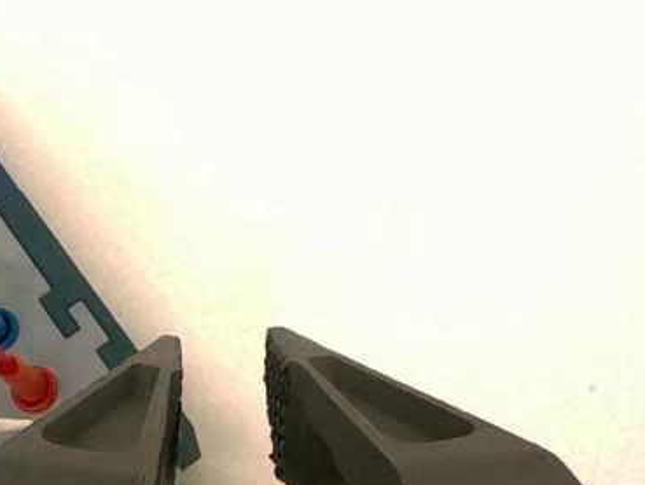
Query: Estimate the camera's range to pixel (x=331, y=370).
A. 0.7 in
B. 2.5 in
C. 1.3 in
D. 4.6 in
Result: D.
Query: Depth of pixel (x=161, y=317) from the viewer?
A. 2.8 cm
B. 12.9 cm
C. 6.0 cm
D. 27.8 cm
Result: D.
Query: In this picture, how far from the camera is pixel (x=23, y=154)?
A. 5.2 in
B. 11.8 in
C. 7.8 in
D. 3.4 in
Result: B.
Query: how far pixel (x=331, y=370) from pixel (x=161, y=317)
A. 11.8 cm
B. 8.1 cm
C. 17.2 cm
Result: C.
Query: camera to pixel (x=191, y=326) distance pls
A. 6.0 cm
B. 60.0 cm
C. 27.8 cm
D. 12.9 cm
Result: C.
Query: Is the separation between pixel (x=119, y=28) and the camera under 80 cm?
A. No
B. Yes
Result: B.
